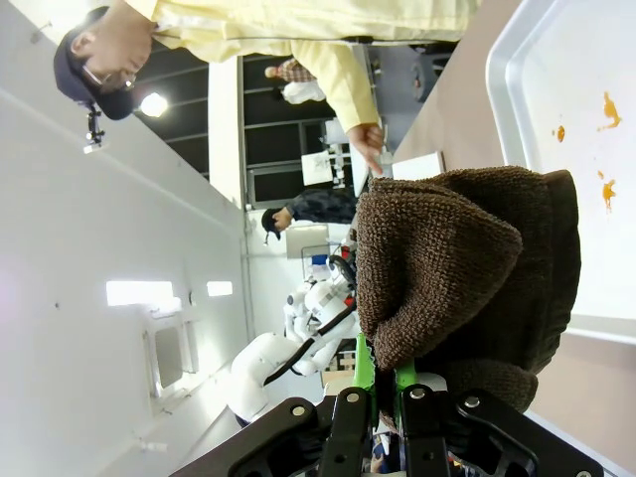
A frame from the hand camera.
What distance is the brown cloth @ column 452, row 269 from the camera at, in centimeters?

10.2 centimeters

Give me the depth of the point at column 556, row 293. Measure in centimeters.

12.6 centimeters

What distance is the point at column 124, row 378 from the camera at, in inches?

86.8 inches

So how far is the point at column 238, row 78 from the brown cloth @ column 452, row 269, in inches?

282.6 inches

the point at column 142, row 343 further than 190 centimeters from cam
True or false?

true

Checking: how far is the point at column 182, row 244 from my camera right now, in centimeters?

365.7 centimeters

